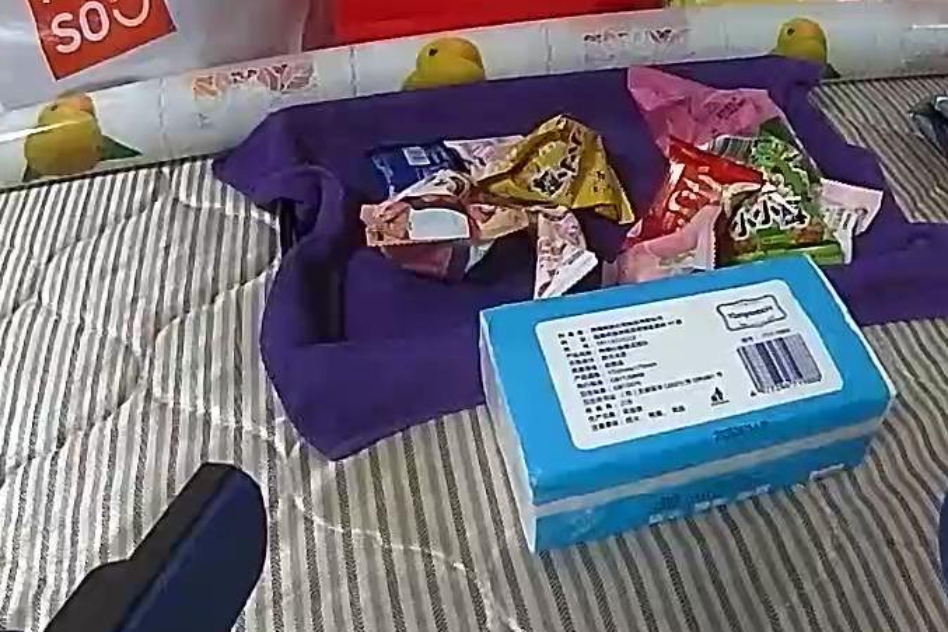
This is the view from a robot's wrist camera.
If the frame stays fixed, which way must the picture move to put the blue box at x=675, y=395 in the centre, right or left?
=> Left.
If something struck the blue box at x=675, y=395 on its right as seen in the photo, would the blue box at x=675, y=395 move toward the middle or the edge of the frame?
=> The middle.
